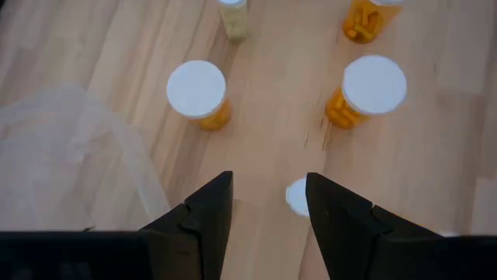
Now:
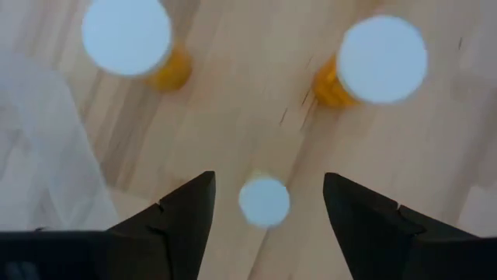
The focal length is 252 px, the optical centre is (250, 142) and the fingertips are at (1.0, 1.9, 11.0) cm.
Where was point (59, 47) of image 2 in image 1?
[132, 108]
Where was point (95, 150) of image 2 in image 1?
[162, 182]
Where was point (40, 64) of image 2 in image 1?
[119, 122]
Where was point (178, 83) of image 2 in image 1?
[223, 123]
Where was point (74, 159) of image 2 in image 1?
[145, 190]
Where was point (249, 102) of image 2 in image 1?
[278, 131]
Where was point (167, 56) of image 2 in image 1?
[223, 100]
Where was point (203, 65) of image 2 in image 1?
[240, 108]
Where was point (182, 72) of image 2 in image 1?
[227, 114]
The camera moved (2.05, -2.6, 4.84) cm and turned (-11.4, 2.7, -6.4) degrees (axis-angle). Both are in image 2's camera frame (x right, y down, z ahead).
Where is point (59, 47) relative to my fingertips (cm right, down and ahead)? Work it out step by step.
Match in image 1: (132, 108)
Lens distortion: small
Corrected for the turn = (132, 108) rotated by (11.4, -2.7, 6.4) degrees = (118, 38)
Parallax in x = 118 - 59 = 59 px
Pixels from centre = 118 - 250 = -132 px
Depth = (focal length * move right - pixels from centre * move ahead) / parallax = (252 * 2.05 - (-132) * 4.84) / 59 = (516.6 - (-638.88)) / 59 = 1155.48 / 59 = 19.6 cm
Right of the camera ≈ -15.0 cm
Down from the camera ≈ -7.6 cm
From the fingertips = (right, down, depth) - fingertips = (-15.0, -7.6, 19.6) - (1.0, 1.9, 11.0) = (-16.0, -9.5, 8.6) cm
Between the fingers? no
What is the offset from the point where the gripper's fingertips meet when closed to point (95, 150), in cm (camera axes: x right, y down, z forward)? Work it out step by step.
Match in image 1: (162, 182)
Lens distortion: small
Corrected for the turn = (162, 182) rotated by (11.4, -2.7, 6.4) degrees = (148, 121)
Parallax in x = 148 - 95 = 53 px
Pixels from centre = 148 - 250 = -102 px
Depth = (focal length * move right - pixels from centre * move ahead) / parallax = (252 * 2.05 - (-102) * 4.84) / 53 = (516.6 - (-493.68)) / 53 = 1010.28 / 53 = 19.1 cm
Right of the camera = (x - centre x) * depth / focal length = (95 - 250) * 19.1 / 252 = -11.7 cm
Down from the camera = (y - centre y) * depth / focal length = (150 - 142) * 19.1 / 252 = 0.6 cm
From the fingertips = (right, down, depth) - fingertips = (-11.7, 0.6, 19.1) - (1.0, 1.9, 11.0) = (-12.7, -1.3, 8.1) cm
Between the fingers? no
